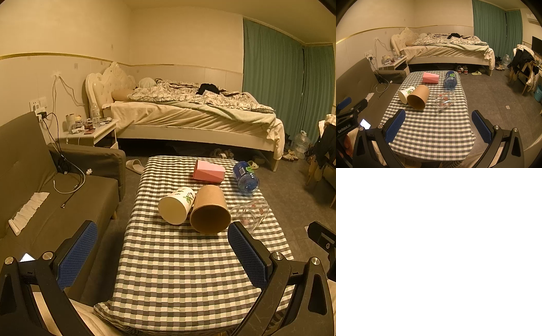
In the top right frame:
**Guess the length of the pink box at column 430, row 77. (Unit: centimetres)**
10.0

